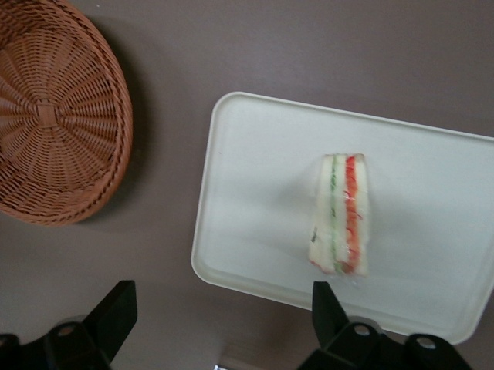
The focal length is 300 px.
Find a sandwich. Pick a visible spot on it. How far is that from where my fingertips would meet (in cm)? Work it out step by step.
Where the fingertips would meet: pixel (226, 284), depth ≈ 16.3 cm
Sandwich: pixel (342, 216), depth ≈ 34.1 cm
Ahead = object depth − fingertip depth = 34.1 − 16.3 = 17.8 cm
Right of the fingertips ≈ 11.8 cm
Down from the fingertips ≈ -2.1 cm
Straight-line distance = √(ahead² + right² + down²) = √(17.8² + 11.8² + (-2.1)²) = 21.5 cm
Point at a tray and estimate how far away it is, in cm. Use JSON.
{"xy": [255, 200], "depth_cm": 39.9}
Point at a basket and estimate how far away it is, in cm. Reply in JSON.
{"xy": [55, 116], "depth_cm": 41.1}
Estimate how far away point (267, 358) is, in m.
0.451
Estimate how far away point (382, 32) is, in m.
0.330
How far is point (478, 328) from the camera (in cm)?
38.0
